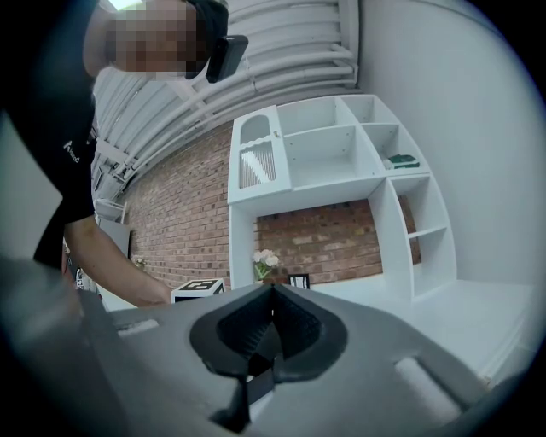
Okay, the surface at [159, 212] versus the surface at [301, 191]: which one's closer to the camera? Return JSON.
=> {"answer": "surface at [301, 191]"}
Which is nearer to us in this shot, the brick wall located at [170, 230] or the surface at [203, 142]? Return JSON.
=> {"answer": "brick wall located at [170, 230]"}
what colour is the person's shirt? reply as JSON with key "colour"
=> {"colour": "black"}
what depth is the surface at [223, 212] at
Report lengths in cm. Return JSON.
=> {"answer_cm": 100.3}
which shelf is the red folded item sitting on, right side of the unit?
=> It's green, not red; upper right shelf.
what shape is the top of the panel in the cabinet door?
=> The top of the door panel is a curved arch.
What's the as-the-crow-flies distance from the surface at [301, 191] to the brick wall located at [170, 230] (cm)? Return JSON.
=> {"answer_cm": 138.1}
